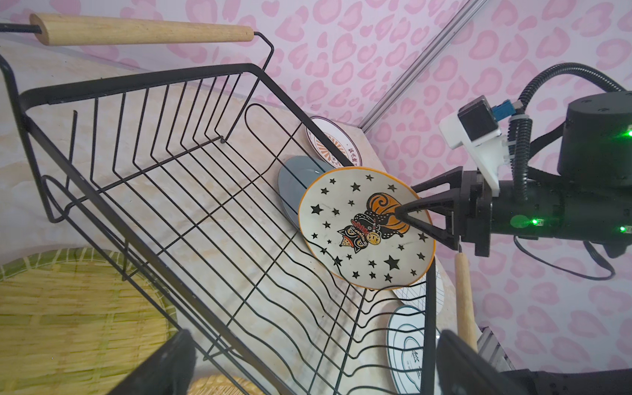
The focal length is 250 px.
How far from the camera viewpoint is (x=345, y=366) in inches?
15.45

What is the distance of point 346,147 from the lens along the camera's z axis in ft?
2.531

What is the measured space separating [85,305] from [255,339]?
190 millimetres

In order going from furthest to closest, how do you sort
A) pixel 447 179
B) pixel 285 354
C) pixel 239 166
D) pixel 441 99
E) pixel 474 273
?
1. pixel 441 99
2. pixel 474 273
3. pixel 239 166
4. pixel 285 354
5. pixel 447 179

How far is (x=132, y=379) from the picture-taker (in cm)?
6.8

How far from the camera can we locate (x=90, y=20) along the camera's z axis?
0.630 feet

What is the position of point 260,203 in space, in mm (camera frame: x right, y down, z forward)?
(-103, 10, 465)

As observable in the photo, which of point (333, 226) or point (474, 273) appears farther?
point (474, 273)

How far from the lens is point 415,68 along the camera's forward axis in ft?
2.736

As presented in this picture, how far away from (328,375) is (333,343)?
0.043 m

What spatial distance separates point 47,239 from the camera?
26.6cm

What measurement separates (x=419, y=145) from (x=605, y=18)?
457 mm

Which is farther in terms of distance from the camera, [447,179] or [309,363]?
[309,363]

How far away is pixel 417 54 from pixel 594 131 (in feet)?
2.336

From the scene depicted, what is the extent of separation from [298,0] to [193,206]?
44.8 cm

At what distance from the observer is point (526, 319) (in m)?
0.673

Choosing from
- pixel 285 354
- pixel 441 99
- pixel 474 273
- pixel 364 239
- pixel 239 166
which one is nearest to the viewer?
pixel 285 354

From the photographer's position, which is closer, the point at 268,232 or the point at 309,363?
the point at 309,363

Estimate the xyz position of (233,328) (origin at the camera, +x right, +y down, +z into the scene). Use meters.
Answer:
(-0.109, 0.161, 0.329)

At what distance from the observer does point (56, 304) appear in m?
0.236

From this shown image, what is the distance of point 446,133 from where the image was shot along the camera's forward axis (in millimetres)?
263

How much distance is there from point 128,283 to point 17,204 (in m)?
0.141

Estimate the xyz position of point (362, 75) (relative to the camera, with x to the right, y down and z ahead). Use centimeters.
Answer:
(14.2, -34.9, 77.5)
